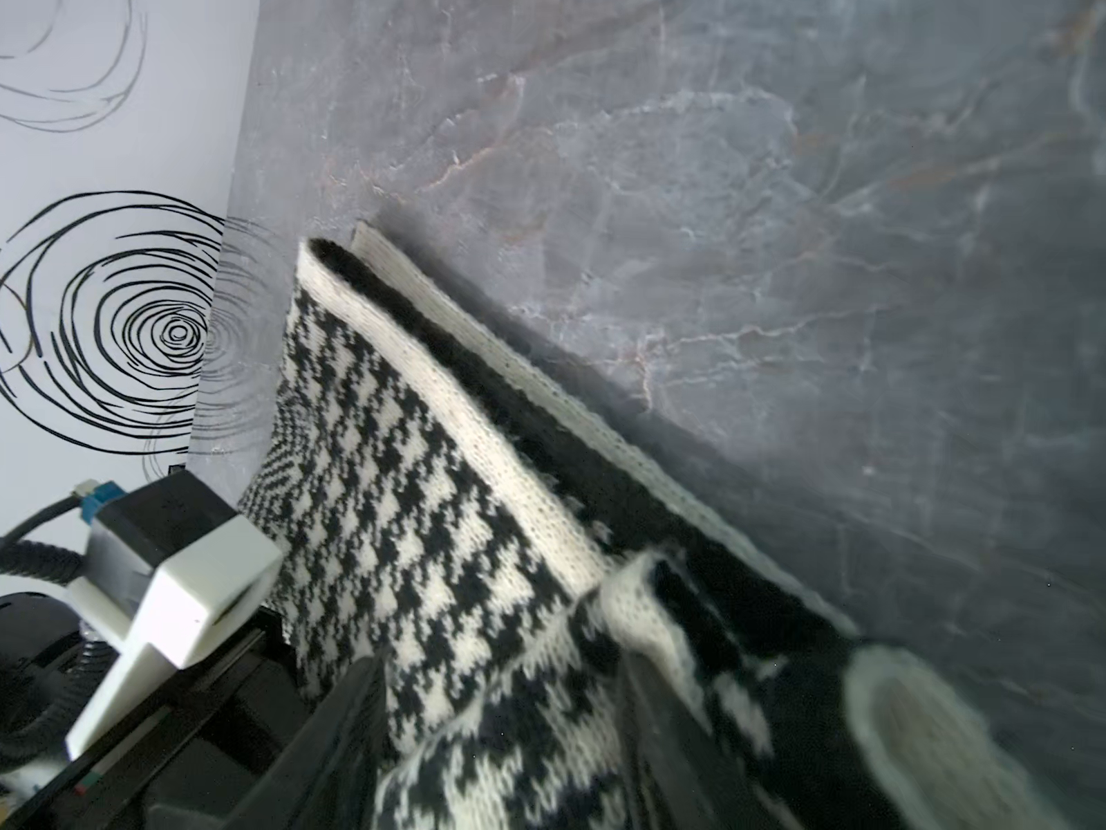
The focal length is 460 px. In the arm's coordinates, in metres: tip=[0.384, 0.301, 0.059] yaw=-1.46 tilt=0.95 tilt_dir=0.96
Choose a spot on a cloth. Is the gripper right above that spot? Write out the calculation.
Cloth: pixel (498, 548)
Going straight down, the gripper lands at: (565, 652)
Error right in the picture ≈ -0.031 m
Error up in the picture ≈ 0.018 m
Picture right, in the arm's axes = (cos(yaw), sin(yaw)) = (cos(-1.46), sin(-1.46)) = (0.111, -0.994)
Picture up, in the arm's axes = (-sin(yaw), cos(yaw)) = (0.994, 0.111)
Move = error right × picture right + error up × picture up = -0.031 × (0.111, -0.994) + 0.018 × (0.994, 0.111) = (0.014, 0.033) m
Goal = tip + move = (0.384, 0.301) + (0.014, 0.033) = (0.398, 0.334) m
Length of the move = √(0.014² + 0.033²) = 0.036 m
Lined up (within 0.02 m)? 0.036 ≥ 0.02, so no
